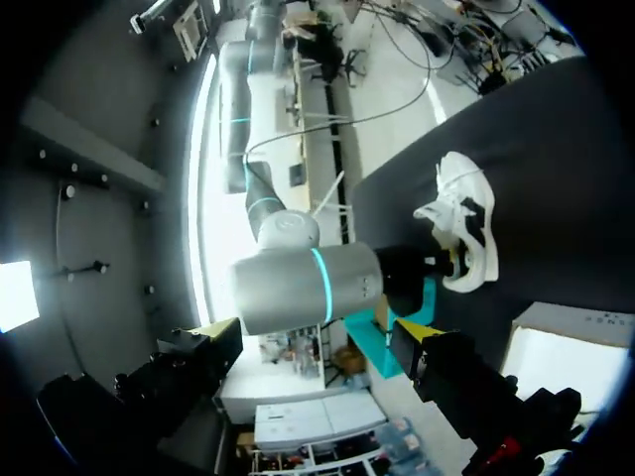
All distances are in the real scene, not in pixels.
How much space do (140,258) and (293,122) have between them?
10.928 feet

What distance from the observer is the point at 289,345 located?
3.325m

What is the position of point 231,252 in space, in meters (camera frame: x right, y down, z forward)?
(-1.391, 0.133, 3.147)

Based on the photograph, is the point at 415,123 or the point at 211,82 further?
the point at 211,82

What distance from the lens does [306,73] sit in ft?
9.784

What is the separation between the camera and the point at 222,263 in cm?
313.3

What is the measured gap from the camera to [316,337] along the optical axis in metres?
3.150

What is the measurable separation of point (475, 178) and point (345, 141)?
3.261m

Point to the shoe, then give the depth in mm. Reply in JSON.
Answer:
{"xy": [461, 231], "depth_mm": 312}

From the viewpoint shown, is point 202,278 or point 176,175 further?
point 202,278

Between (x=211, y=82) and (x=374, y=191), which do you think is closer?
(x=374, y=191)

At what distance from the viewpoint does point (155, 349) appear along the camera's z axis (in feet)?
6.964

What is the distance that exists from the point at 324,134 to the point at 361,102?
1135mm

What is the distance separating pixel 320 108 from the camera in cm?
344.1

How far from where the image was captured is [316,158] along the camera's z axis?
338.6 cm

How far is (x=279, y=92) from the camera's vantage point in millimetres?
3164

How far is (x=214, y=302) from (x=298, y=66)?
4.413 meters

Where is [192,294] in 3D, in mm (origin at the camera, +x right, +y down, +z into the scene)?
(-1826, 727, 2591)
